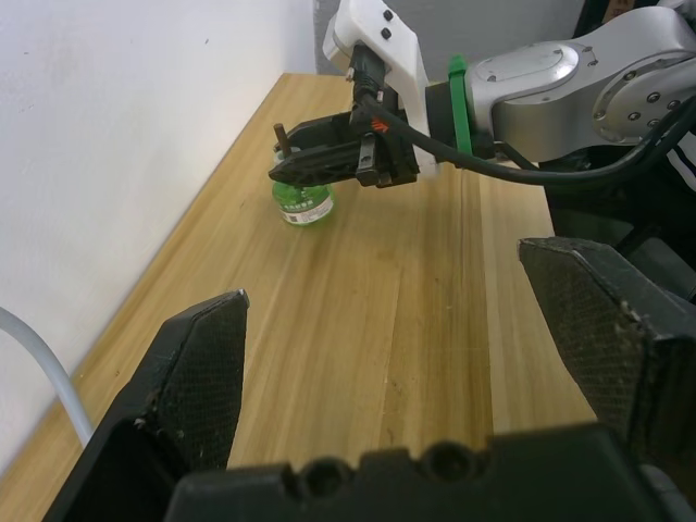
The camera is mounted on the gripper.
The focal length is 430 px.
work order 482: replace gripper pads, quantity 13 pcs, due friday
1. What depth would a depth sensor at the camera report for the wooden tabletop located at column 370, row 326?
~11.4 inches.
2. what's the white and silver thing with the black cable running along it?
it's a robot arm.
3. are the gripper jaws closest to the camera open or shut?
they're open, with a wide gap between them.
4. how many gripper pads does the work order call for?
13 pcs
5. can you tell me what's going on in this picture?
a robot arm with a black gripper is reaching over a wooden table to a small green container, seen from between the jaws of another gripper.
